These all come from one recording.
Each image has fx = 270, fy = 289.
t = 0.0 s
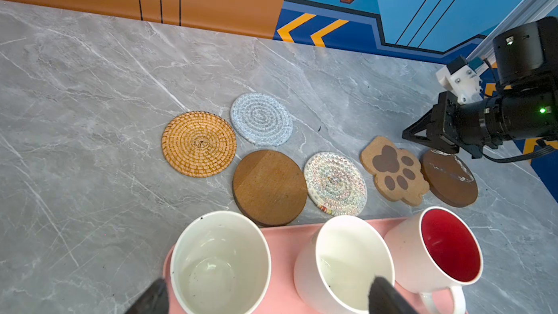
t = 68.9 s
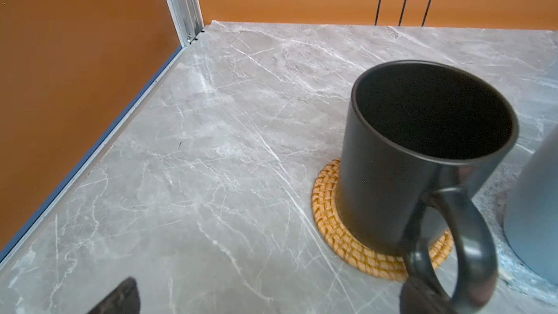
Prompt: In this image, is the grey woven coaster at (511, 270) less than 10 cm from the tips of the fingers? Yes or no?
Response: no

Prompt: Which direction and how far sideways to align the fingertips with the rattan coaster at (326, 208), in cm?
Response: right: 4.7

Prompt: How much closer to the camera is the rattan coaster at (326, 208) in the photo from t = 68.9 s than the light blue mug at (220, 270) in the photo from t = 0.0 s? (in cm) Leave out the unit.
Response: 9.0

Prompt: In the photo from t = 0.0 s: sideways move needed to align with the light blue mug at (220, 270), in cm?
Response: left: 5.5

